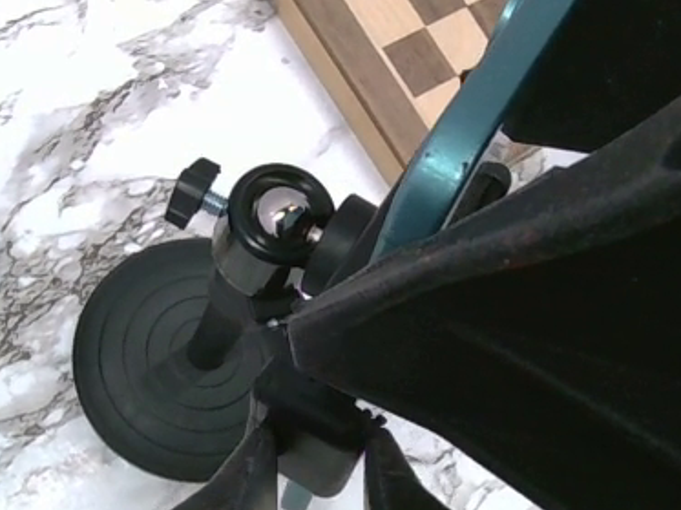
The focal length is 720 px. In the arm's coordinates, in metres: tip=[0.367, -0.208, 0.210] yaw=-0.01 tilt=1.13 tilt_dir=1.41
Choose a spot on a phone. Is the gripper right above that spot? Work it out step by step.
Phone: pixel (468, 110)
Where the gripper would land: (323, 446)
Error right in the picture ≈ 0.004 m
Error up in the picture ≈ 0.040 m
Picture right, in the arm's axes = (cos(yaw), sin(yaw)) = (cos(-0.01), sin(-0.01)) = (1.000, -0.010)
Picture up, in the arm's axes = (-sin(yaw), cos(yaw)) = (0.010, 1.000)
Move = error right × picture right + error up × picture up = 0.004 × (1.000, -0.010) + 0.040 × (0.010, 1.000) = (0.004, 0.040) m
Goal = tip + move = (0.367, -0.208) + (0.004, 0.040) = (0.371, -0.168) m
Length of the move = √(0.004² + 0.040²) = 0.040 m
Lined up (within 0.02 m)? 0.040 ≥ 0.02, so no
